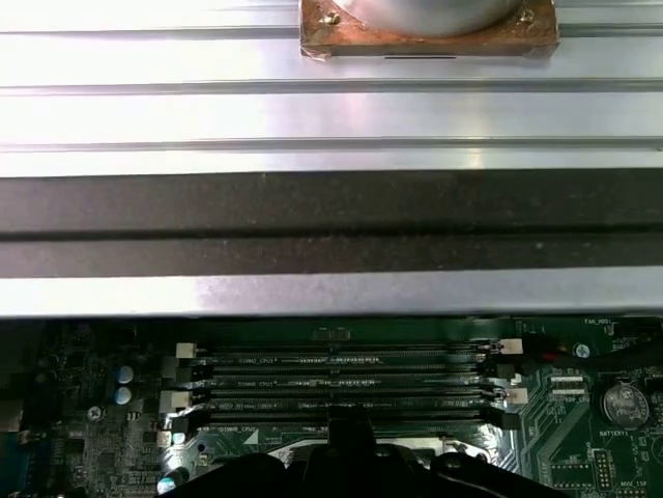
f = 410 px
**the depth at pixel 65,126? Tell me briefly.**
0.245 metres, roughly.

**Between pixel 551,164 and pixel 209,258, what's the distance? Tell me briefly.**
About 0.246 metres apart.

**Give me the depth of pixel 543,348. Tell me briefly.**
About 0.175 metres from the camera.

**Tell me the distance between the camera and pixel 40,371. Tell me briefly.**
0.189 metres, roughly.

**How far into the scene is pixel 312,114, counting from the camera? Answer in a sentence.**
That's 0.248 metres.

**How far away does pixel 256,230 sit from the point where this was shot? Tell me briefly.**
Maybe 0.052 metres.

